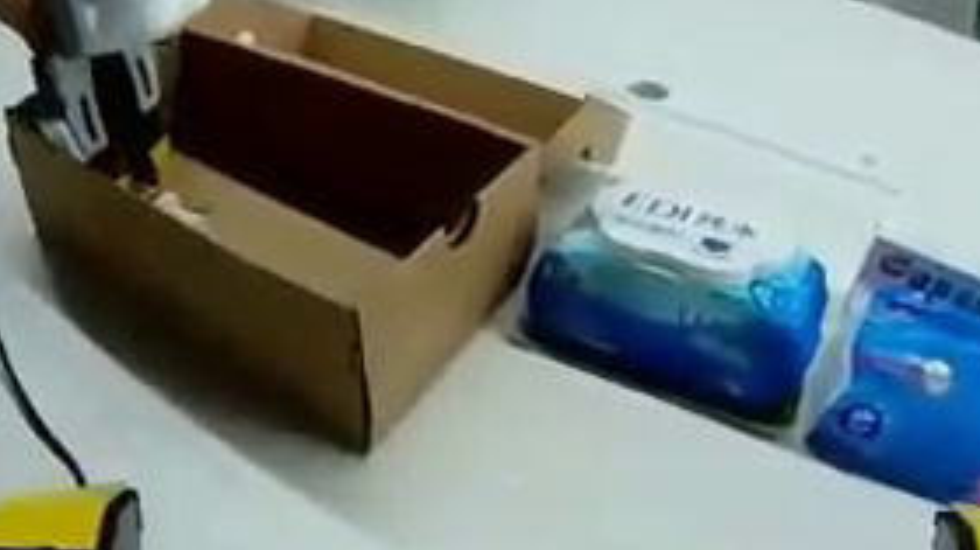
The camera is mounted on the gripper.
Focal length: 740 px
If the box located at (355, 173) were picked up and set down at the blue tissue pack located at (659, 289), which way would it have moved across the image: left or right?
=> right
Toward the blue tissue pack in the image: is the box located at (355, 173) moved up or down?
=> down
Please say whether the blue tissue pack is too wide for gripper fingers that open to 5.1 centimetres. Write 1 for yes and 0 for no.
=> 1
